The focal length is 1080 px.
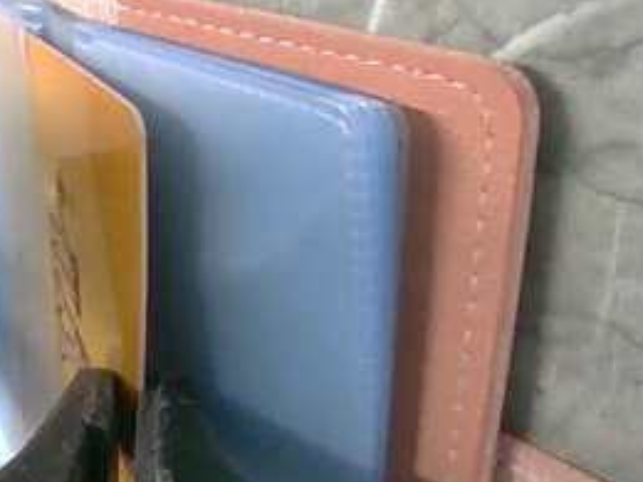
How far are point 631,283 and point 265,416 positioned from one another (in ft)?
0.166

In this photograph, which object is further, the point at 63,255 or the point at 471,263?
the point at 63,255

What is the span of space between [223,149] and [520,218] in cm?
3.7

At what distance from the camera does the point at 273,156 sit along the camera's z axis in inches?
4.74

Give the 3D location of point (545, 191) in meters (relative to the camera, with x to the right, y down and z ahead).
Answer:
(0.021, -0.005, 0.107)

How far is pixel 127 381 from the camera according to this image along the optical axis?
0.476 ft

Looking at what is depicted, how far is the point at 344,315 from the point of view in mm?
120

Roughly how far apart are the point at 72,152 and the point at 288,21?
41 millimetres

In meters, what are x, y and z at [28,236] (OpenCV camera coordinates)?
(-0.047, -0.001, 0.167)

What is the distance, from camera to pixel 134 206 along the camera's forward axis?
0.135 meters

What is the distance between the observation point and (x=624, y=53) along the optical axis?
0.321 ft

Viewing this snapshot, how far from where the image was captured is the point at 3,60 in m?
0.157

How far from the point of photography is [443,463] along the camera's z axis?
120 mm

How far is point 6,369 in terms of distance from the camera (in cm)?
18.6

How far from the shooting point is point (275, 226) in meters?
0.124

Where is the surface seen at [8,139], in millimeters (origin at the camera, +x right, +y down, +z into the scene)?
(-49, -16, 163)

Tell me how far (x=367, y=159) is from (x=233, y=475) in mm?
35

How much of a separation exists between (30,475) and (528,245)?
0.176 ft

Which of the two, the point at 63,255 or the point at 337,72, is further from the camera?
the point at 63,255

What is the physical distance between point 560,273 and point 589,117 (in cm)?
1.6
